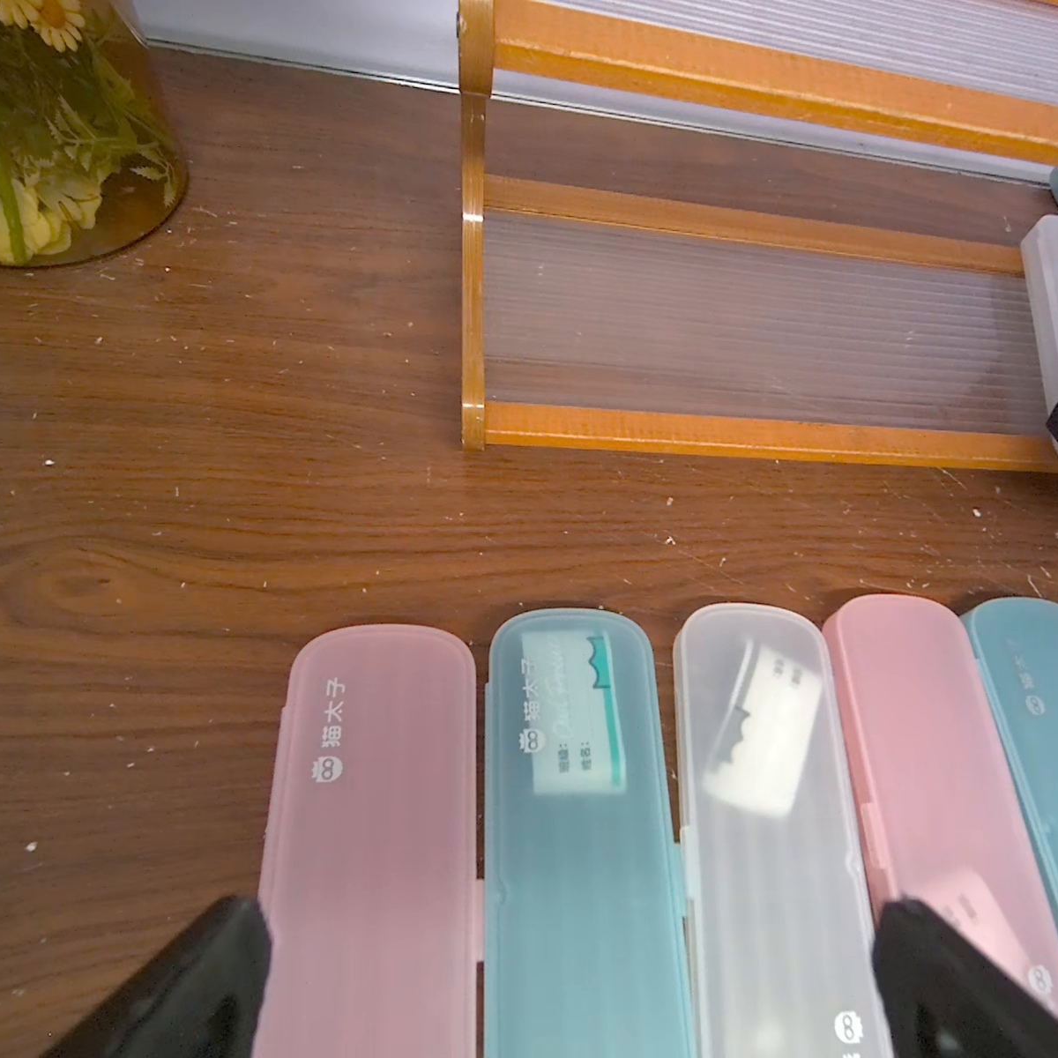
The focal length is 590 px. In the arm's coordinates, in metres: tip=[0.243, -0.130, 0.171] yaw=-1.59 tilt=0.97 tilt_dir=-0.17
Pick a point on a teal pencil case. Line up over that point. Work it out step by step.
Teal pencil case: pixel (584, 964)
Spot straight below the gripper: (507, 909)
Offset right in the picture ≈ 0.029 m
Offset up in the picture ≈ -0.016 m
Picture right, in the arm's axes = (cos(yaw), sin(yaw)) = (cos(-1.59), sin(-1.59)) = (-0.019, -1.000)
Picture up, in the arm's axes = (-sin(yaw), cos(yaw)) = (1.000, -0.019)
Move = offset right * picture right + offset up * picture up = 0.029 * (-0.019, -1.000) + (-0.016) * (1.000, -0.019) = (-0.017, -0.029) m
Goal = tip + move = (0.243, -0.130) + (-0.017, -0.029) = (0.226, -0.159) m
Distance to move = sqrt((-0.017)^2 + (-0.029)^2) = 0.034 m
Lined up already (within 0.02 m)? 0.034 >= 0.02, so no
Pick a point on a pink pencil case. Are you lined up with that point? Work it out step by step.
Pink pencil case: pixel (368, 875)
Spot straight below the gripper: (507, 909)
Offset right in the picture ≈ -0.051 m
Offset up in the picture ≈ 0.010 m
Picture right, in the arm's axes = (cos(yaw), sin(yaw)) = (cos(-1.59), sin(-1.59)) = (-0.019, -1.000)
Picture up, in the arm's axes = (-sin(yaw), cos(yaw)) = (1.000, -0.019)
Move = offset right * picture right + offset up * picture up = -0.051 * (-0.019, -1.000) + 0.010 * (1.000, -0.019) = (0.011, 0.051) m
Goal = tip + move = (0.243, -0.130) + (0.011, 0.051) = (0.254, -0.079) m
Distance to move = sqrt(0.011^2 + 0.051^2) = 0.052 m
Lined up (within 0.02 m)? 0.052 >= 0.02, so no
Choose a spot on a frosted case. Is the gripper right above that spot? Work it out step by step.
Frosted case: pixel (778, 905)
Spot straight below the gripper: (507, 909)
Offset right in the picture ≈ 0.109 m
Offset up in the picture ≈ 0.001 m
Picture right, in the arm's axes = (cos(yaw), sin(yaw)) = (cos(-1.59), sin(-1.59)) = (-0.019, -1.000)
Picture up, in the arm's axes = (-sin(yaw), cos(yaw)) = (1.000, -0.019)
Move = offset right * picture right + offset up * picture up = 0.109 * (-0.019, -1.000) + 0.001 * (1.000, -0.019) = (-0.001, -0.109) m
Goal = tip + move = (0.243, -0.130) + (-0.001, -0.109) = (0.242, -0.239) m
Distance to move = sqrt((-0.001)^2 + (-0.109)^2) = 0.109 m
Lined up (within 0.02 m)? 0.109 >= 0.02, so no
